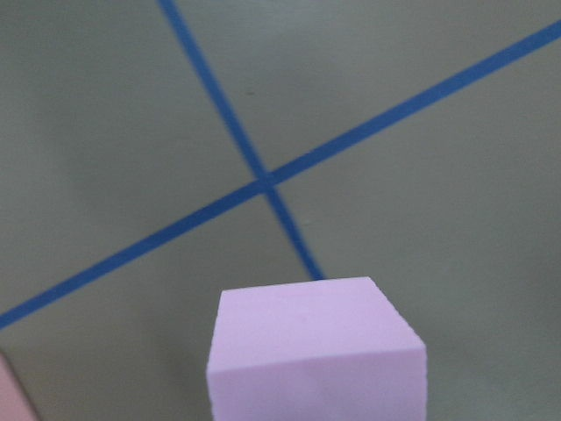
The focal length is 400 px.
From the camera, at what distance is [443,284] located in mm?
269

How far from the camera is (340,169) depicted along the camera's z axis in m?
0.260

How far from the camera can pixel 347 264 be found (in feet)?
0.879

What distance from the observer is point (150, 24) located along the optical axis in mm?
256

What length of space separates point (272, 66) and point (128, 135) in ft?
0.339

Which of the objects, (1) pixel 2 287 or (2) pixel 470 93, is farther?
(1) pixel 2 287

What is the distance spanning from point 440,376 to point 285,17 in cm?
25.8

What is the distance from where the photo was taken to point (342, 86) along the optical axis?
0.256 metres

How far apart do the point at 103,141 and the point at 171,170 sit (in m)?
0.049

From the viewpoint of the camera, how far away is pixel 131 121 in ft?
0.867

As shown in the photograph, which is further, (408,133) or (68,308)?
(68,308)

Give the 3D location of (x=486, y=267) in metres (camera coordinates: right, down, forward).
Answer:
(0.136, 0.038, 0.266)

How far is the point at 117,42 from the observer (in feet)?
0.847

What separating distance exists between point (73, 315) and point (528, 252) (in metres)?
0.310

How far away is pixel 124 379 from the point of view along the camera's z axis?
0.281m

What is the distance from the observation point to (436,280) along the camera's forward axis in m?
0.268

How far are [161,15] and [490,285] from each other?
276 mm

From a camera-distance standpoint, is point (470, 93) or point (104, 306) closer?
point (470, 93)

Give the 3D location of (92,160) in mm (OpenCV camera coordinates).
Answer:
(-125, -32, 269)

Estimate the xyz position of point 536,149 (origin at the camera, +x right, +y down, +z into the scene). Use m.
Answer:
(0.162, -0.038, 0.255)

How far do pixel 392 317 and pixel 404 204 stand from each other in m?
0.154
